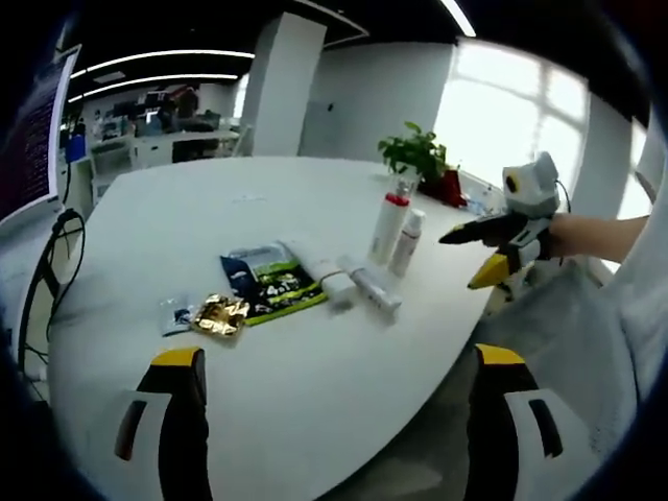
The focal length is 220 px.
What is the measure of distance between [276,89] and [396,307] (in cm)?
301.8

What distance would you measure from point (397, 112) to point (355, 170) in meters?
1.930

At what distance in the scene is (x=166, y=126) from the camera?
82.93 inches

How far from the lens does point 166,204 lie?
0.444 meters

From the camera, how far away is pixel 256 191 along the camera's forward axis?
614mm

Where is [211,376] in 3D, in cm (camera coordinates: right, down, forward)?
(-13.0, 13.0, 17.2)

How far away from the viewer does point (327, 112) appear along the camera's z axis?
10.404 ft

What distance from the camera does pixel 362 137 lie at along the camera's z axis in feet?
9.459

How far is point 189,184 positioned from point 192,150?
2639 mm

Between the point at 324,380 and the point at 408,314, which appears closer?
the point at 324,380

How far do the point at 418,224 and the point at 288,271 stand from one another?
0.223m

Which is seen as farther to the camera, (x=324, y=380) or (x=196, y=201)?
(x=196, y=201)

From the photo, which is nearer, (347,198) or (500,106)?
(347,198)

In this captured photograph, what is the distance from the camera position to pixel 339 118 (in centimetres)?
305.0

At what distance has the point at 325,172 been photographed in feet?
3.245

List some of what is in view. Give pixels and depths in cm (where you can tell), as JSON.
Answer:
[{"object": "white tube", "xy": [321, 271], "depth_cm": 32.0}, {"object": "green-and-black sachet", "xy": [266, 282], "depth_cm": 30.8}, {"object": "white table", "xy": [188, 210], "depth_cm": 44.2}, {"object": "potted plant", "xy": [418, 157], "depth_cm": 95.8}, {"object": "clear tube", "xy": [374, 289]}, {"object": "small pale sachet", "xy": [175, 312], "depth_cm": 21.7}]

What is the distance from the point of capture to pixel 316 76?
3.108 m

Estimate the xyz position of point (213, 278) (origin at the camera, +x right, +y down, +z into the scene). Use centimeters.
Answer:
(-18.6, 4.3, 29.1)
